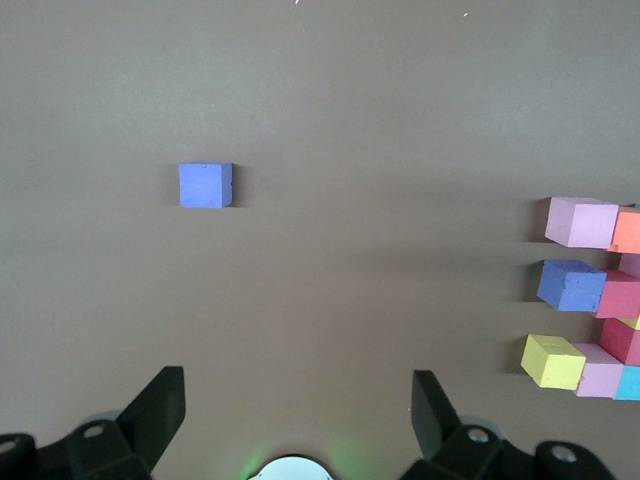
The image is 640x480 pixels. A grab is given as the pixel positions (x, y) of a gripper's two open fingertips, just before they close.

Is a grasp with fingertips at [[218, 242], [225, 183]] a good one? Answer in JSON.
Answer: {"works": false, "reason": "finger_hits_object"}

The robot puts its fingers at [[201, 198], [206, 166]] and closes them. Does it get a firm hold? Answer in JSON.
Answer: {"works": false, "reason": "too_narrow"}

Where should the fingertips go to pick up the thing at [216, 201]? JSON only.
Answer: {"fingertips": [[187, 158], [233, 204]]}

